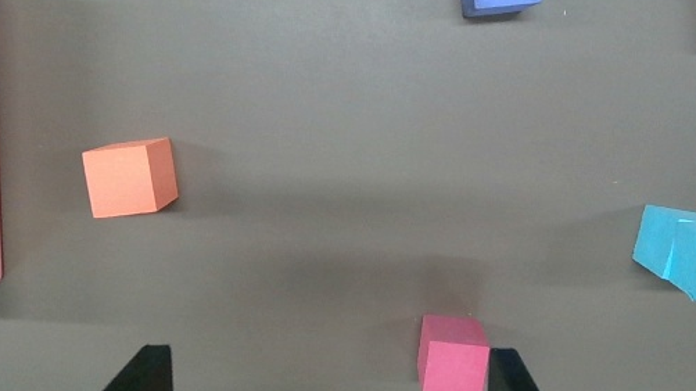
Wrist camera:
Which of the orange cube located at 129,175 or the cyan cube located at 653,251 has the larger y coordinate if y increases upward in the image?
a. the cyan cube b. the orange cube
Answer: b
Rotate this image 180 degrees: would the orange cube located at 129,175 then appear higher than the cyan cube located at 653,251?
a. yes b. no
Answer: b
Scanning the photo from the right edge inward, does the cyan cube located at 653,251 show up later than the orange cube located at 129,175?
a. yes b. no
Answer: b
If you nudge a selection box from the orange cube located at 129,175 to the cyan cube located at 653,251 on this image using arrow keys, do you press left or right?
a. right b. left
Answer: a
